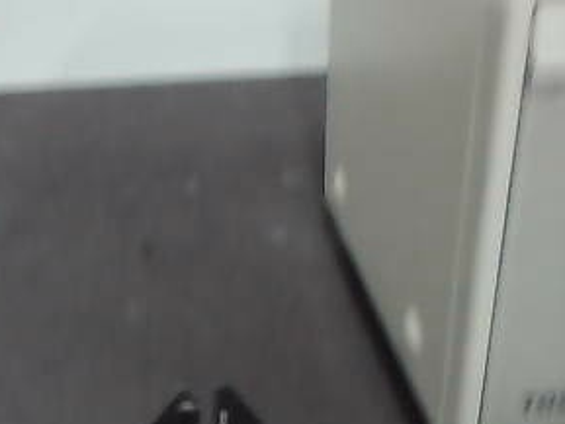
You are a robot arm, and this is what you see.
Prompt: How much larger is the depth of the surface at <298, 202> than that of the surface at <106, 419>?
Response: 17.4 cm

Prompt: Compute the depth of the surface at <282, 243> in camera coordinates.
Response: 50.8 cm

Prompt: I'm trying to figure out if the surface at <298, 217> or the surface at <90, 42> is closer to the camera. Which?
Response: the surface at <298, 217>

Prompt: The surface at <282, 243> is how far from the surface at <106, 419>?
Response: 16.7 cm

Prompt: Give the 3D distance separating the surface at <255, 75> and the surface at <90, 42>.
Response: 13.9 cm

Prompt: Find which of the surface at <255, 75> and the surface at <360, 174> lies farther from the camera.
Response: the surface at <255, 75>

